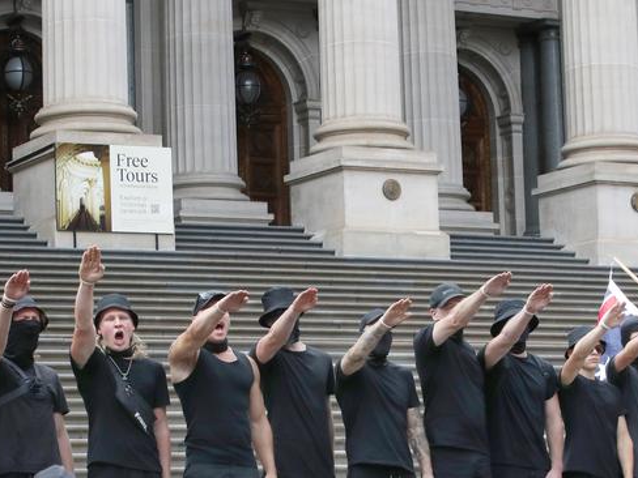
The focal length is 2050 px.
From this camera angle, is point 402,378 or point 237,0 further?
point 237,0

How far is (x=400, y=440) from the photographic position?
37.9 feet

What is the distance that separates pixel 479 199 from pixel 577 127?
7341mm

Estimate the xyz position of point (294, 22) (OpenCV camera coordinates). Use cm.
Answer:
(-40, -357, 3382)

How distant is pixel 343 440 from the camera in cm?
1708

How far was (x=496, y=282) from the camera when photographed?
433 inches

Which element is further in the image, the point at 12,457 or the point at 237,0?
the point at 237,0

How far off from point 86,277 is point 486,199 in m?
26.0

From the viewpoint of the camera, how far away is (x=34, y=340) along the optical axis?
10.7m

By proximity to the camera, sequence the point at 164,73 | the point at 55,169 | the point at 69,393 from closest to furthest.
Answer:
the point at 69,393 → the point at 55,169 → the point at 164,73

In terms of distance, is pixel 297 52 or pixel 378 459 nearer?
pixel 378 459

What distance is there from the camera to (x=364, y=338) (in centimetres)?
1135

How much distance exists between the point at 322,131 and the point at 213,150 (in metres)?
3.55

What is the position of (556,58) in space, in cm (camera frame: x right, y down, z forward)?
(414, -316, 3563)

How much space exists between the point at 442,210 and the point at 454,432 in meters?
18.7

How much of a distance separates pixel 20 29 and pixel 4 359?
69.4 ft

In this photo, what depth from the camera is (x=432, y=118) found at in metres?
31.4

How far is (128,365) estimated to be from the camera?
35.3ft

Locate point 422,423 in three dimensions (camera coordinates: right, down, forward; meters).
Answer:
(0.60, 1.07, 11.78)

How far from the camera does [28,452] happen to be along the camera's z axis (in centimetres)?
1045

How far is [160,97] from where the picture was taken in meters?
30.5

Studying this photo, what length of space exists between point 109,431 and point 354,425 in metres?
1.62

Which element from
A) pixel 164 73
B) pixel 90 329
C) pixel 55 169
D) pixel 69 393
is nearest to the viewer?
pixel 90 329
